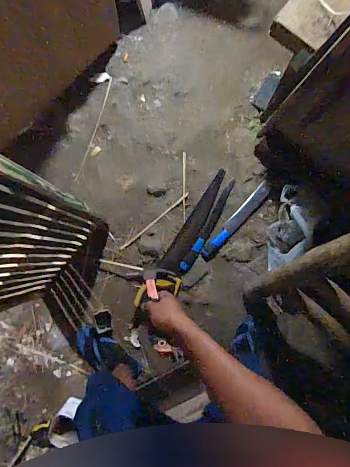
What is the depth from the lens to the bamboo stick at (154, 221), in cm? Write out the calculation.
Edges: (121, 250), (188, 194)
Real size across the line of sight ≈ 33.6 cm
Size in pixels = √((188 - 121)² + (250 - 194)²) = 87 px
Focal length ≈ 330 px
Depth = focal length × real size / size in pixels = 330 × 33.6 / 87 = 127.4 cm
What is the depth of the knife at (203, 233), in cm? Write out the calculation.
Edges: (234, 181), (181, 274)
Real size across the line of sight ≈ 40.6 cm
Size in pixels = √((234 - 181)² + (274 - 181)²) = 107 px
Depth = focal length × real size / size in pixels = 330 × 40.6 / 107 = 125.2 cm
